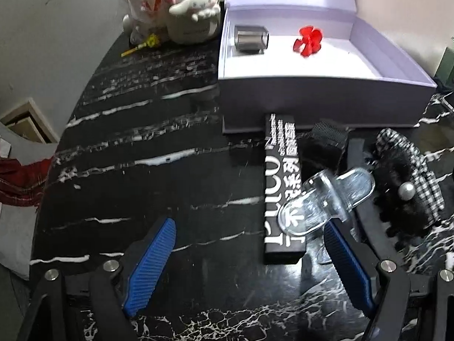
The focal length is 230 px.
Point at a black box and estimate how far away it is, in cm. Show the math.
Position in the image: (281, 189)
Edges: (264, 189), (301, 189)
Size in pixels = 301 − 264 = 37 px
Actual size ≈ 2.4 cm
Depth = focal length × actual size / size in pixels = 230 × 2.4 / 37 = 14.9 cm
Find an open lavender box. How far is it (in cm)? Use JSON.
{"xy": [322, 81], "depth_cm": 16.9}
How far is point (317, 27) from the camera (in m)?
0.325
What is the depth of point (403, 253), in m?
0.130
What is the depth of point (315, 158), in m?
0.152
